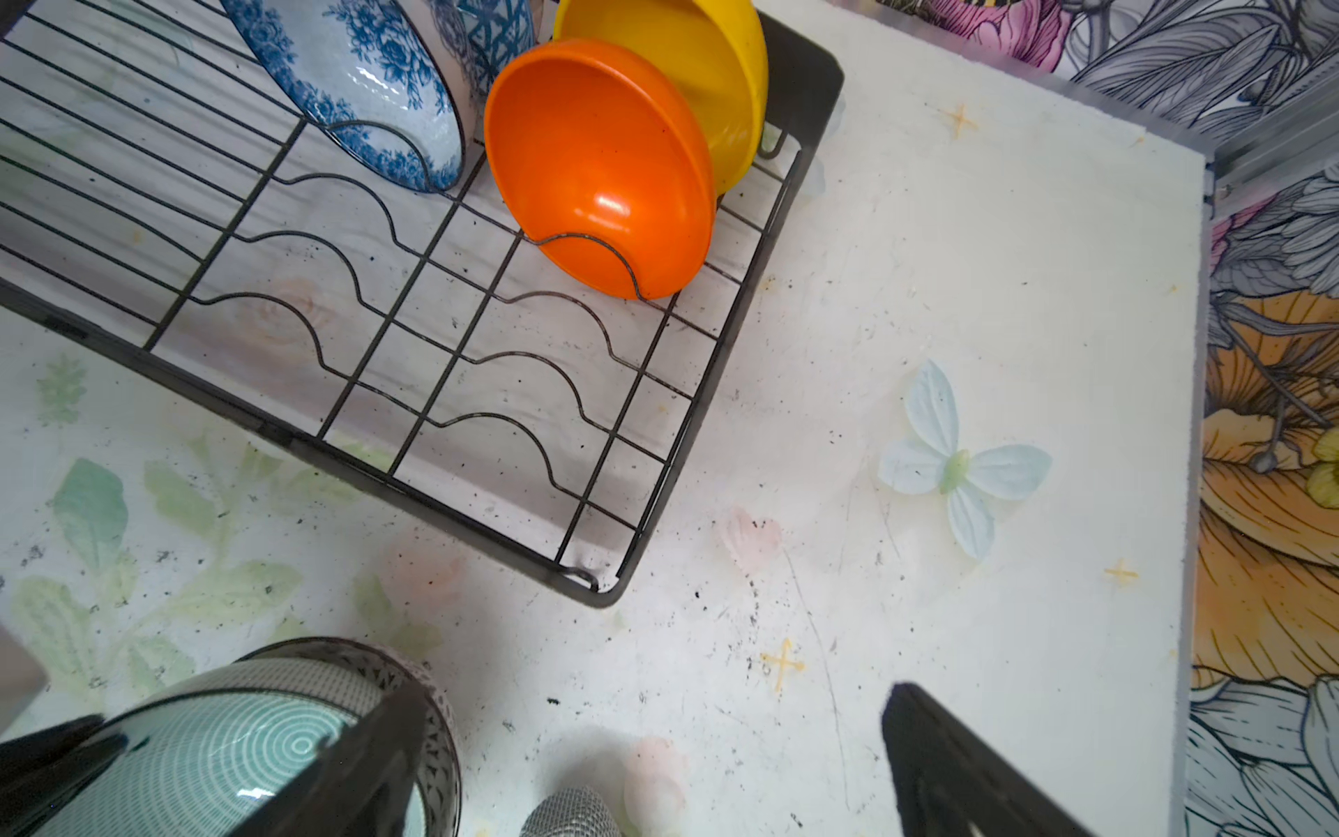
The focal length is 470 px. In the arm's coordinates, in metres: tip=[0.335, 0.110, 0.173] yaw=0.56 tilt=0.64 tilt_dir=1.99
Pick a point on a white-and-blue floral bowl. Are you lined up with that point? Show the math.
White-and-blue floral bowl: pixel (365, 62)
Going straight down, the gripper lands at: (620, 596)
Error right in the image: about -0.139 m
Error up in the image: about 0.264 m
Image right, in the arm's axes = (cos(yaw), sin(yaw)) = (cos(0.56), sin(0.56)) = (0.847, 0.531)
Image up, in the arm's axes = (-sin(yaw), cos(yaw)) = (-0.531, 0.847)
Move = error right * image right + error up * image up = -0.139 * (0.847, 0.531) + 0.264 * (-0.531, 0.847) = (-0.258, 0.150) m
New position = tip + move = (0.335, 0.110) + (-0.258, 0.150) = (0.077, 0.260) m
Length of the move = sqrt((-0.258)^2 + 0.150^2) = 0.298 m
Lined up (within 0.02 m)? 0.298 >= 0.02, so no
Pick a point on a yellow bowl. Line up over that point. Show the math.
Yellow bowl: pixel (699, 39)
Going straight down, the gripper lands at: (620, 596)
Error right in the image: about 0.031 m
Error up in the image: about 0.241 m
Image right, in the arm's axes = (cos(yaw), sin(yaw)) = (cos(0.56), sin(0.56)) = (0.847, 0.531)
Image up, in the arm's axes = (-sin(yaw), cos(yaw)) = (-0.531, 0.847)
Move = error right * image right + error up * image up = 0.031 * (0.847, 0.531) + 0.241 * (-0.531, 0.847) = (-0.102, 0.221) m
New position = tip + move = (0.335, 0.110) + (-0.102, 0.221) = (0.233, 0.331) m
Length of the move = sqrt((-0.102)^2 + 0.221^2) = 0.243 m
Lined up before the move (within 0.02 m)? 0.243 >= 0.02, so no
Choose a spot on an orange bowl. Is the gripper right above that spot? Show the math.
Orange bowl: pixel (593, 134)
Going straight down, the gripper lands at: (620, 596)
Error right in the image: about -0.017 m
Error up in the image: about 0.206 m
Image right, in the arm's axes = (cos(yaw), sin(yaw)) = (cos(0.56), sin(0.56)) = (0.847, 0.531)
Image up, in the arm's axes = (-sin(yaw), cos(yaw)) = (-0.531, 0.847)
Move = error right * image right + error up * image up = -0.017 * (0.847, 0.531) + 0.206 * (-0.531, 0.847) = (-0.124, 0.165) m
New position = tip + move = (0.335, 0.110) + (-0.124, 0.165) = (0.211, 0.275) m
Length of the move = sqrt((-0.124)^2 + 0.165^2) = 0.206 m
Lined up (within 0.02 m)? 0.206 >= 0.02, so no
